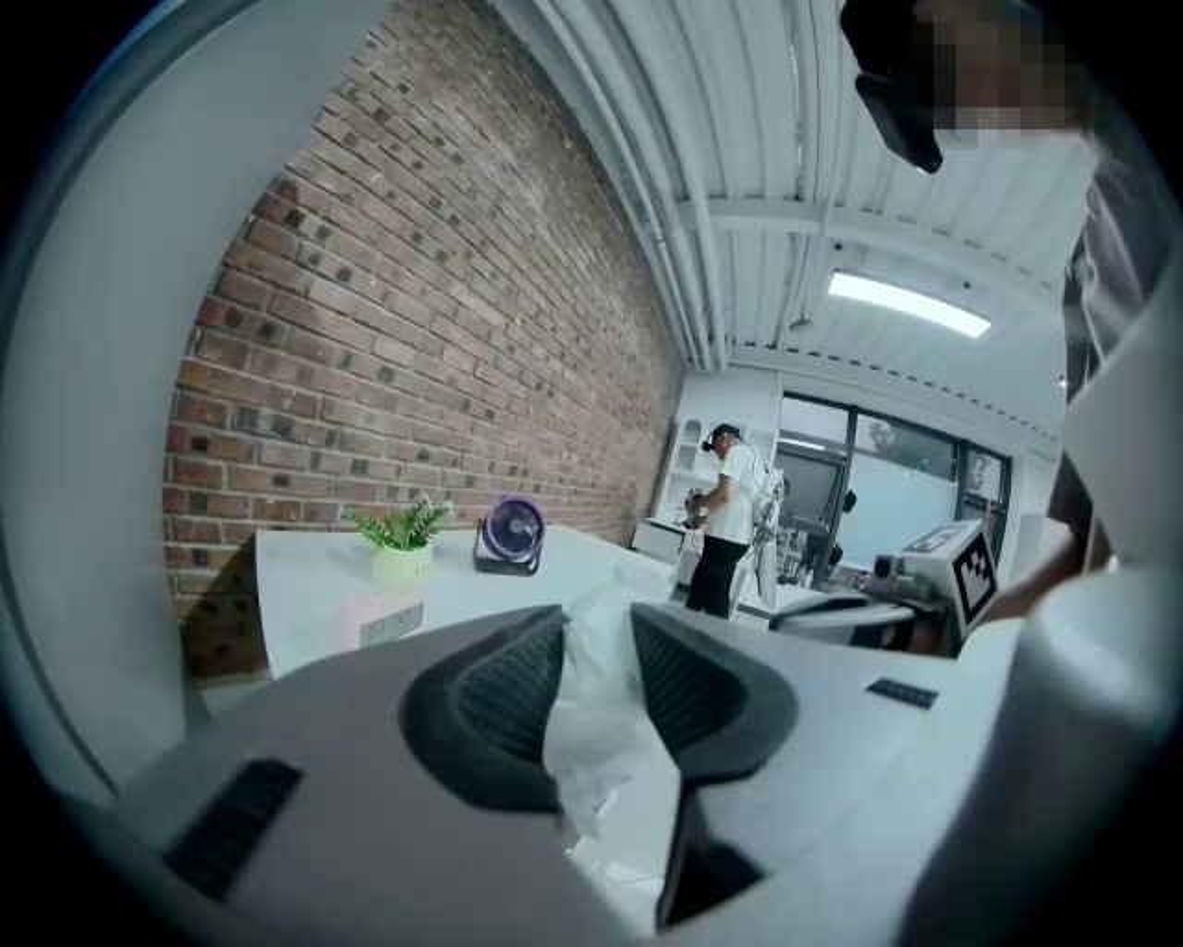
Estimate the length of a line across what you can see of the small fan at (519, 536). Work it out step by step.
True size ≈ 16.3 cm
Endpoints: (477, 532), (543, 539)
Size in pixels = √((543 − 477)² + (539 − 532)²) = 66 px
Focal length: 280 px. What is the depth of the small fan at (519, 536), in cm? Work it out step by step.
Depth = focal length × true size / size in pixels = 280 × 16.3 / 66 = 69.2 cm
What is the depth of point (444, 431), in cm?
75.4
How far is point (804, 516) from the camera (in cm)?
272.1
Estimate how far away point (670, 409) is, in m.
2.780
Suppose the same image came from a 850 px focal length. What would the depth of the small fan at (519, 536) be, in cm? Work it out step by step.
Depth = focal length × true size / size in pixels = 850 × 16.3 / 66 = 209.9 cm
